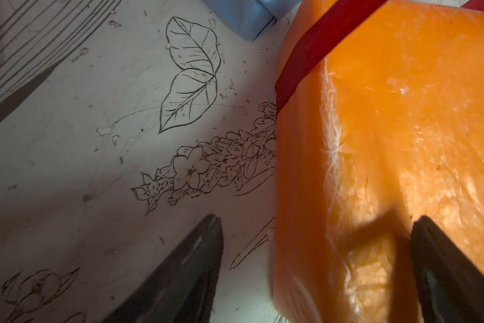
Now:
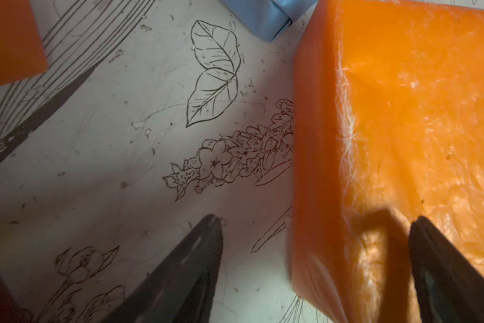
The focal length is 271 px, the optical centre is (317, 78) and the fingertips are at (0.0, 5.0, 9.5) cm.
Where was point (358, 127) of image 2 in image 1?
[344, 139]
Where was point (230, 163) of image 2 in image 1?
[208, 171]
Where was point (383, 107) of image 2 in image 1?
[372, 116]
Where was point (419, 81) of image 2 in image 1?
[409, 87]
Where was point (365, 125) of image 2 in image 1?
[352, 135]
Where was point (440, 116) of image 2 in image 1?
[431, 124]
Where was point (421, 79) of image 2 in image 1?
[411, 85]
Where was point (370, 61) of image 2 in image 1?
[358, 66]
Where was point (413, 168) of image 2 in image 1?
[403, 180]
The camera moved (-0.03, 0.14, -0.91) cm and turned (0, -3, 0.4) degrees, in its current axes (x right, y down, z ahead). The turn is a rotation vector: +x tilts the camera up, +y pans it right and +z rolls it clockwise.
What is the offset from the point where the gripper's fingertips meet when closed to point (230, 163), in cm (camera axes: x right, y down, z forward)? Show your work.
Same point in image 1: (208, 171)
Lens distortion: small
Corrected for the turn = (208, 171) rotated by (0, 3, -0.4) degrees = (225, 170)
Shift in y = 170 − 163 = 7 px, too small to triangulate
Estimated depth ≈ 16.1 cm
Right of the camera ≈ -5.2 cm
Down from the camera ≈ 4.7 cm
Offset = (right, down, depth) − fingertips = (-5.2, 4.7, 16.1) − (0.0, 5.0, 9.5) = (-5.2, -0.3, 6.6) cm
Would the fingertips close on that exact spot? no
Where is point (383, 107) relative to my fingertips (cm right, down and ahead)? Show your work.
Same point in image 1: (372, 116)
Lens distortion: small
Corrected for the turn = (372, 116) rotated by (0, 3, -0.4) degrees = (387, 116)
Shift in y = 116 − 107 = 9 px, too small to triangulate
Estimated depth ≈ 11.3 cm
Right of the camera = (x − centre x) × depth ÷ focal length = (383 − 317) × 11.3 ÷ 271 = 2.8 cm
Down from the camera = (y − centre y) × depth ÷ focal length = (107 − 78) × 11.3 ÷ 271 = 1.2 cm
Offset = (right, down, depth) − fingertips = (2.8, 1.2, 11.3) − (0.0, 5.0, 9.5) = (2.8, -3.8, 1.8) cm
Would the fingertips close on that exact spot? no
